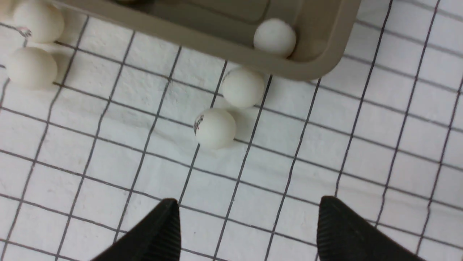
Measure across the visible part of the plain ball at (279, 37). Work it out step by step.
True span ≈ 3.9 cm
Opposite edges: (256, 30), (295, 43)
Span in the image = √((295 − 256)² + (43 − 30)²) = 41 px
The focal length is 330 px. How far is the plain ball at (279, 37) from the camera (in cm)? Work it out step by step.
Depth = focal length × true span / span in the image = 330 × 3.9 / 41 = 31.4 cm
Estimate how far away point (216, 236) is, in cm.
31.8
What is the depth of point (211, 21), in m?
0.331
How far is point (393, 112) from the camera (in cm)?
33.8
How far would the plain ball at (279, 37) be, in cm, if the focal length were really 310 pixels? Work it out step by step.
Depth = focal length × true span / span in the image = 310 × 3.9 / 41 = 29.5 cm
